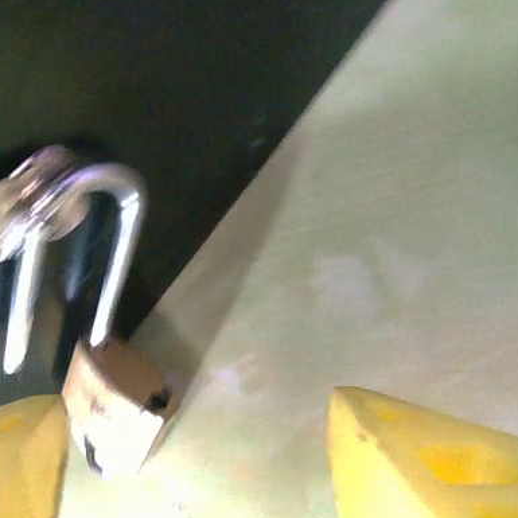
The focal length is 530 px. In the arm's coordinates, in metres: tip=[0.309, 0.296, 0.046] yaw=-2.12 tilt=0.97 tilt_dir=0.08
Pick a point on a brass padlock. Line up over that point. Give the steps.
Brass padlock: pixel (121, 402)
Where the gripper would land: (293, 406)
Gap right in the picture ≈ -0.035 m
Gap up in the picture ≈ 0.002 m
Picture right, in the arm's axes = (cos(yaw), sin(yaw)) = (cos(-2.12), sin(-2.12)) = (-0.522, -0.853)
Picture up, in the arm's axes = (-sin(yaw), cos(yaw)) = (0.853, -0.522)
Move = gap right × picture right + gap up × picture up = -0.035 × (-0.522, -0.853) + 0.002 × (0.853, -0.522) = (0.020, 0.029) m
New position = tip + move = (0.309, 0.296) + (0.020, 0.029) = (0.329, 0.325) m
Length of the move = √(0.020² + 0.029²) = 0.035 m
Lined up to begin with (within 0.02 m)? 0.035 ≥ 0.02, so no
